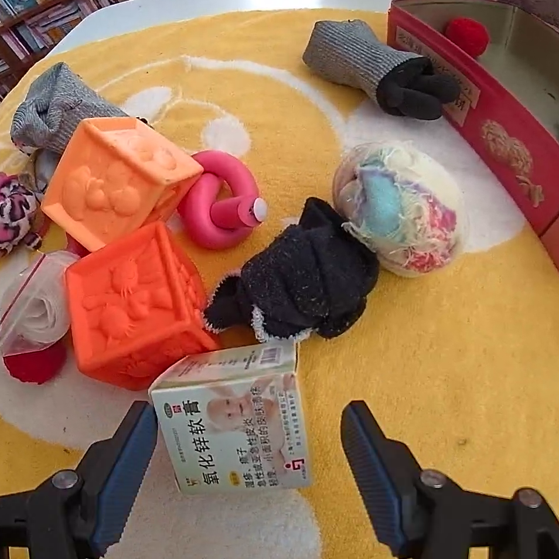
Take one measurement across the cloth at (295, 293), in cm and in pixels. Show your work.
Real span ≈ 4.9 cm
Edges: (257, 253), (336, 336)
Span in pixels = √((336 − 257)² + (336 − 253)²) = 115 px
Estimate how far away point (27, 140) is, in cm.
16.4
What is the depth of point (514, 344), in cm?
14.9
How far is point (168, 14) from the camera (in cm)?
33.4
